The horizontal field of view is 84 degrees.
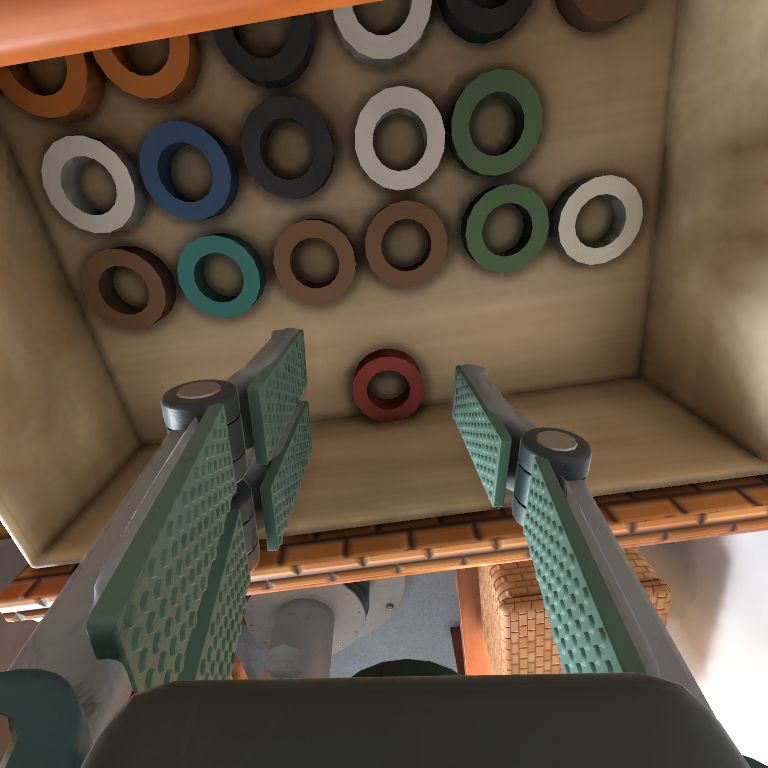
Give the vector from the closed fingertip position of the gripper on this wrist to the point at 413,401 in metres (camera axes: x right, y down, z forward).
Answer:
(0.020, -0.001, 0.100)

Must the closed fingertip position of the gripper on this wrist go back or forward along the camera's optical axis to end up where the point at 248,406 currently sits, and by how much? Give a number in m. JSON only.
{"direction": "back", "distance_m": 0.040}

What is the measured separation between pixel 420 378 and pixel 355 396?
4.3 cm

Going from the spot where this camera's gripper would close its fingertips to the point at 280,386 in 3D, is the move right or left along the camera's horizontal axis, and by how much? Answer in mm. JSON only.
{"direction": "left", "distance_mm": 34}

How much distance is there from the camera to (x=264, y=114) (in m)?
0.209

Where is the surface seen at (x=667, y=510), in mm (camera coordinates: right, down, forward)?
(125, 56, 188)

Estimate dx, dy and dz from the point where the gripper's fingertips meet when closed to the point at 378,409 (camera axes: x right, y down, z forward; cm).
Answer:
(-0.3, 0.4, 10.2)

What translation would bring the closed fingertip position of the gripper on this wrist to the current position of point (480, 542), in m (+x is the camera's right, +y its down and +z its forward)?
(0.044, 0.058, 0.013)

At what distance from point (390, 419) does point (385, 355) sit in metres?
0.044

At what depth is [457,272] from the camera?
25.7cm

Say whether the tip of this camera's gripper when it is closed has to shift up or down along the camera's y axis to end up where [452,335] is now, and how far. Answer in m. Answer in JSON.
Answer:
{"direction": "up", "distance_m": 0.043}

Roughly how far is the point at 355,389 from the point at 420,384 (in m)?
0.041

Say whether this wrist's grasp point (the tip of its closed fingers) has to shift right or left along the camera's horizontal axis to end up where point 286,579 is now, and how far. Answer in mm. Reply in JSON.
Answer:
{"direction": "left", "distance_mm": 44}

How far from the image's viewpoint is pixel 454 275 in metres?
0.258

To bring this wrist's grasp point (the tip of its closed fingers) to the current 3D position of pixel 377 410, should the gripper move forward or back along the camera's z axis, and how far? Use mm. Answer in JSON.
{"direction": "forward", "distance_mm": 102}

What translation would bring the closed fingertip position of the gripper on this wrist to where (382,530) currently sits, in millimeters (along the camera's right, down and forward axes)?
(0, 57, 26)

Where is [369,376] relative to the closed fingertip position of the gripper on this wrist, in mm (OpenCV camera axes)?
(-8, -17, 92)

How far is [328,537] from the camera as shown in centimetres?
20.2

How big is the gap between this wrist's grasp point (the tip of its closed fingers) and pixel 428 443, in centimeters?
8.4

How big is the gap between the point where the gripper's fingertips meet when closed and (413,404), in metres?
0.103
